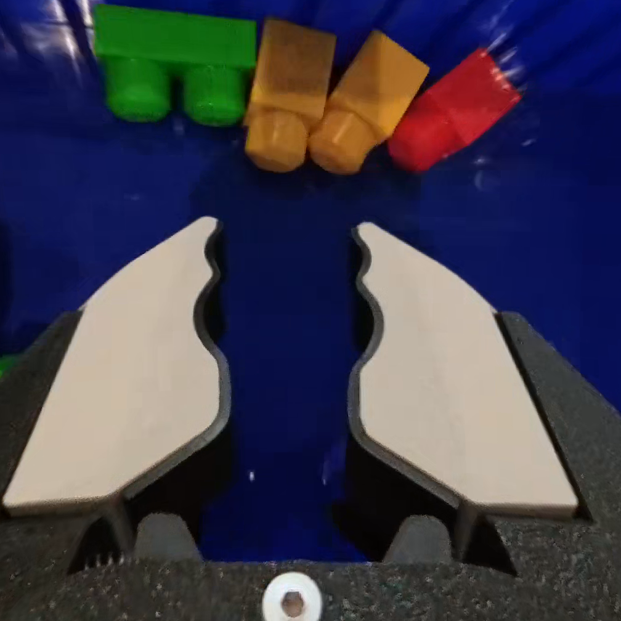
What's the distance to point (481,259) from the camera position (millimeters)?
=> Around 260 millimeters.
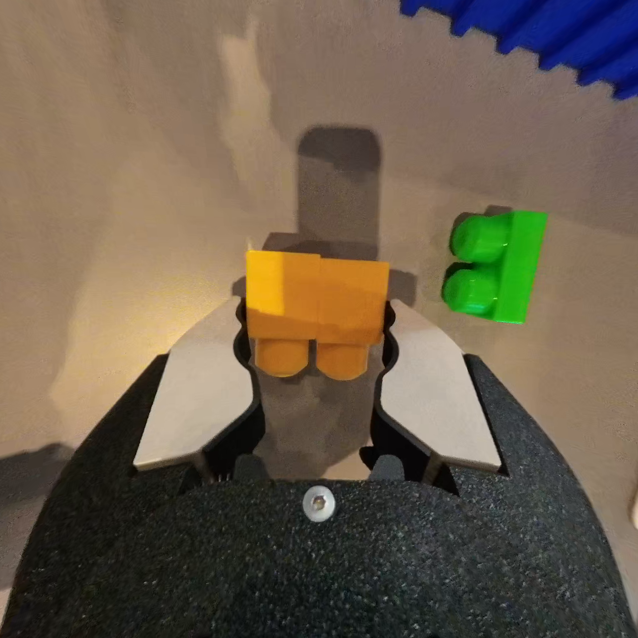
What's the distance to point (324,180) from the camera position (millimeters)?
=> Around 156 millimeters.
